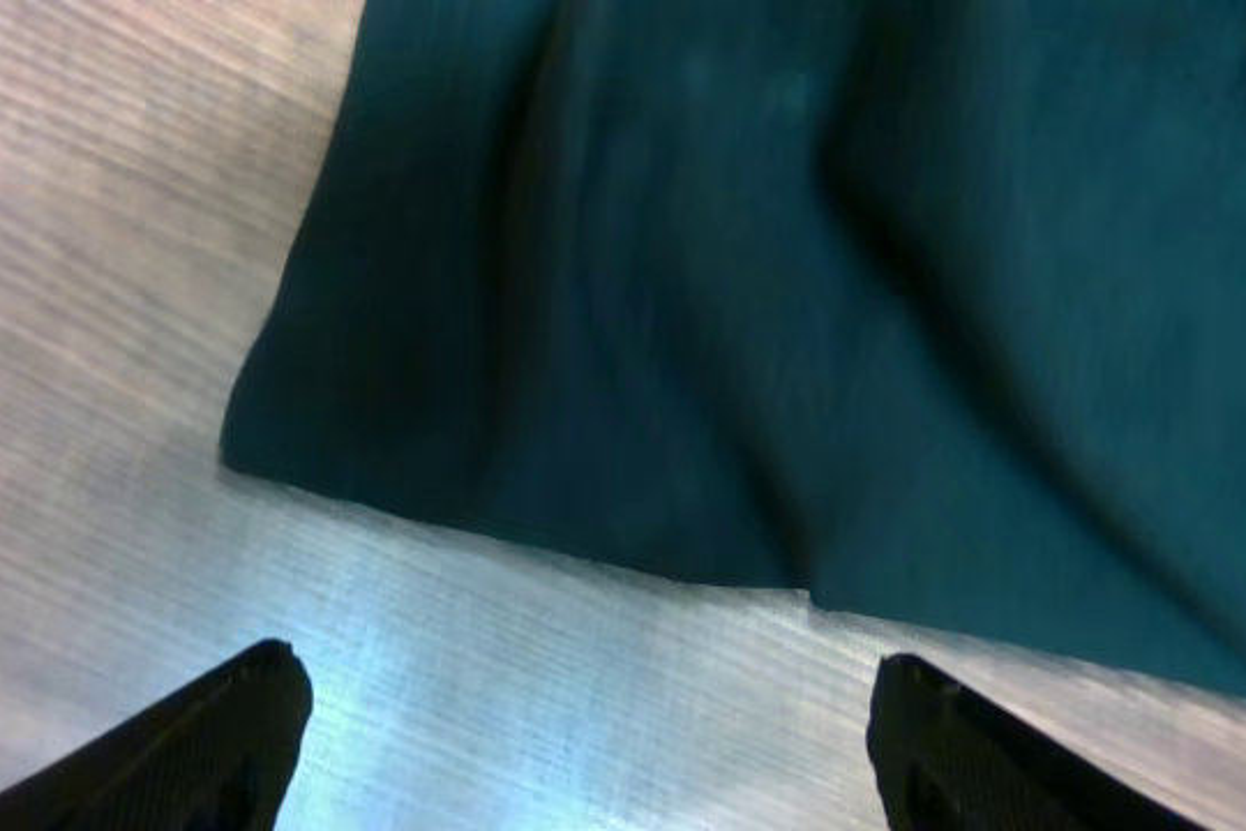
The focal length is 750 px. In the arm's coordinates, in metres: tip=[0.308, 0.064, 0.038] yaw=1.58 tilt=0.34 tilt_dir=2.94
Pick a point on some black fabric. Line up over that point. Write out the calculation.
Black fabric: at (806, 292)
Spot straight below the gripper: (567, 564)
Gap right in the picture ≈ 0.043 m
Gap up in the picture ≈ 0.052 m
Picture right, in the arm's axes = (cos(yaw), sin(yaw)) = (cos(1.58), sin(1.58)) = (-0.009, 1.000)
Picture up, in the arm's axes = (-sin(yaw), cos(yaw)) = (-1.000, -0.009)
Move = gap right * picture right + gap up * picture up = 0.043 * (-0.009, 1.000) + 0.052 * (-1.000, -0.009) = (-0.052, 0.043) m
Goal = tip + move = (0.308, 0.064) + (-0.052, 0.043) = (0.256, 0.107) m
Distance to move = sqrt((-0.052)^2 + 0.043^2) = 0.067 m
Lined up before the move (within 0.02 m)? 0.067 >= 0.02, so no
